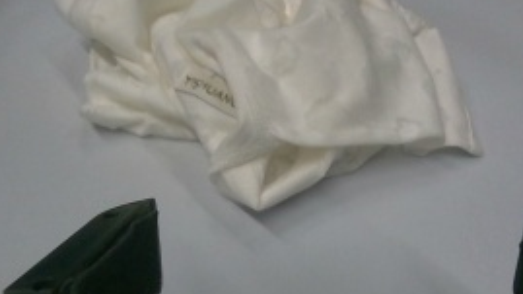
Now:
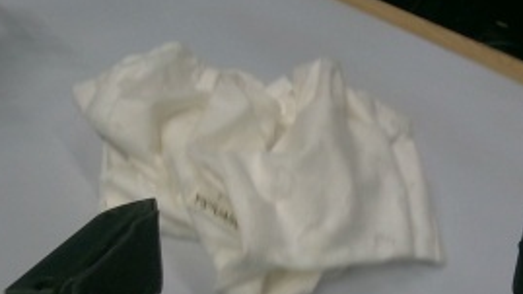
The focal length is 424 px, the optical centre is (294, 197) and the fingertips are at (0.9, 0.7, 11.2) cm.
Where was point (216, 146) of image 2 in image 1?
[208, 26]
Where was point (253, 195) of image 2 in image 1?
[251, 66]
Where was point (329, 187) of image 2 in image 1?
[340, 60]
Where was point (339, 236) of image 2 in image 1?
[354, 113]
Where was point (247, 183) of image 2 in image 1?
[244, 56]
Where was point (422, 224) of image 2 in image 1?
[453, 112]
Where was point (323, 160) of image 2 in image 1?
[332, 30]
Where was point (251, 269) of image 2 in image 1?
[250, 143]
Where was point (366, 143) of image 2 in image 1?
[383, 28]
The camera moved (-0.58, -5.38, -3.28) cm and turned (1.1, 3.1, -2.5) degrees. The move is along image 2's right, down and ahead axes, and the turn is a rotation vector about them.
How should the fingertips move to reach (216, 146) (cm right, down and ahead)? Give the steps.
Match in image 1: (208, 26)
Lens distortion: small
Corrected for the turn = (208, 26) rotated by (-1.1, -3.1, 2.5) degrees = (192, 29)
Parallax in y = 29 - 146 = -117 px
Pixels from centre = 29 - 197 = -168 px
Depth = (focal length × move down - pixels from centre × move ahead) / parallax = (424 × (-5.38) - (-168) × (-3.28)) / (-117) = (-2281.12 - 551.04) / (-117) = -2832.16 / (-117) = 24.2 cm
Right of the camera = (x - centre x) × depth / focal length = (216 - 294) × 24.2 / 424 = -4.5 cm
Down from the camera = (y - centre y) × depth / focal length = (146 - 197) × 24.2 / 424 = -2.9 cm
Offset = (right, down, depth) - fingertips = (-4.5, -2.9, 24.2) - (0.9, 0.7, 11.2) = (-5.4, -3.6, 13.0) cm
Between the fingers? no
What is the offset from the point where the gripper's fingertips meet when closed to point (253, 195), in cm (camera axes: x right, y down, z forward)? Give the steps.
Match in image 1: (251, 66)
Lens distortion: small
Corrected for the turn = (251, 66) rotated by (-1.1, -3.1, 2.5) degrees = (234, 72)
Parallax in y = 72 - 195 = -123 px
Pixels from centre = 72 - 197 = -125 px
Depth = (focal length × move down - pixels from centre × move ahead) / parallax = (424 × (-5.38) - (-125) × (-3.28)) / (-123) = (-2281.12 - 410) / (-123) = -2691.12 / (-123) = 21.9 cm
Right of the camera = (x - centre x) × depth / focal length = (253 - 294) × 21.9 / 424 = -2.1 cm
Down from the camera = (y - centre y) × depth / focal length = (195 - 197) × 21.9 / 424 = -0.1 cm
Offset = (right, down, depth) - fingertips = (-2.1, -0.1, 21.9) - (0.9, 0.7, 11.2) = (-3.0, -0.8, 10.7) cm
Between the fingers? no
